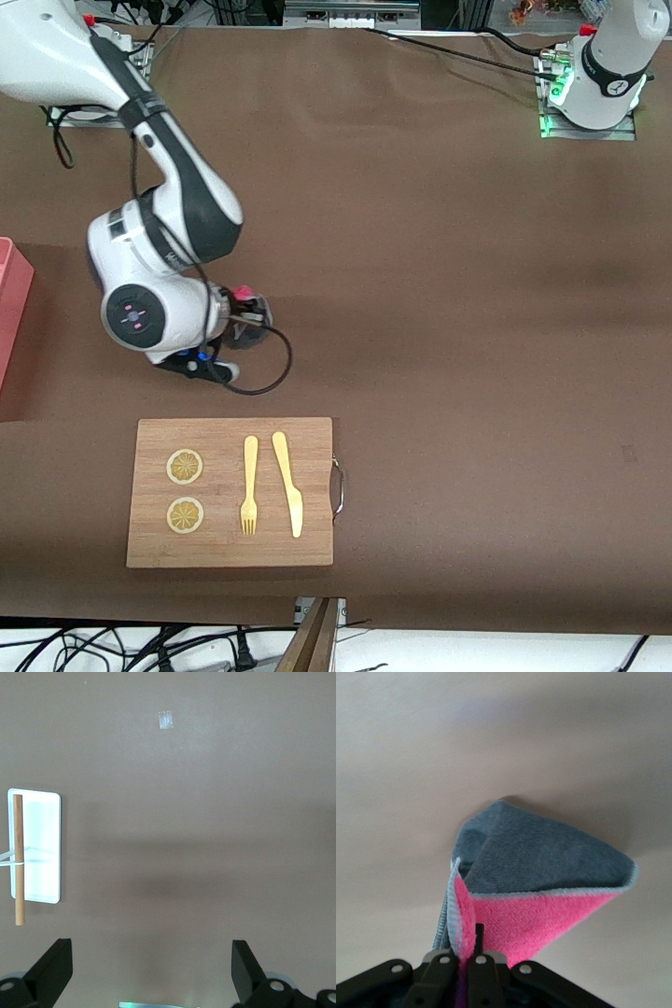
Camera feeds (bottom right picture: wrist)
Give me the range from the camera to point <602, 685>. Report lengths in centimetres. 18.3 centimetres from the camera.
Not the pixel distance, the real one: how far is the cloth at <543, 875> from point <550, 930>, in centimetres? The distance is about 4.3 centimetres.
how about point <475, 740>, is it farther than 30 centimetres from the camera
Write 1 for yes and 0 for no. 0
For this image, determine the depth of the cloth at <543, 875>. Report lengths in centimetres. Close to 22.1 centimetres.
